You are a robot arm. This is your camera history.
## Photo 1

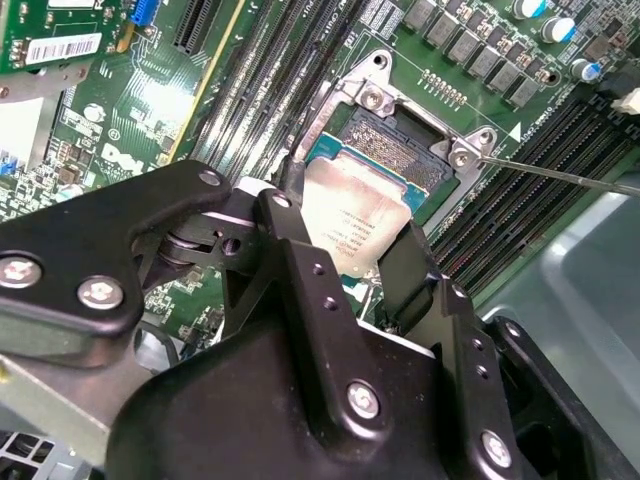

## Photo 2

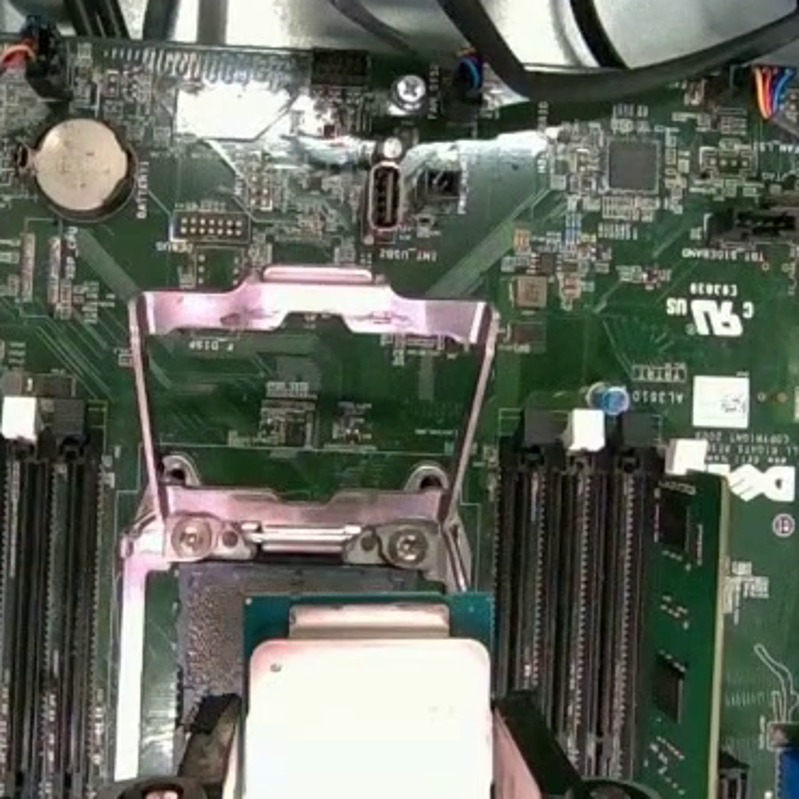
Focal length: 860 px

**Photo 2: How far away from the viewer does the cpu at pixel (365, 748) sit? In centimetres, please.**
Roughly 14.4 cm.

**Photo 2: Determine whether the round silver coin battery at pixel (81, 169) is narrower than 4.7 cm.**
Yes

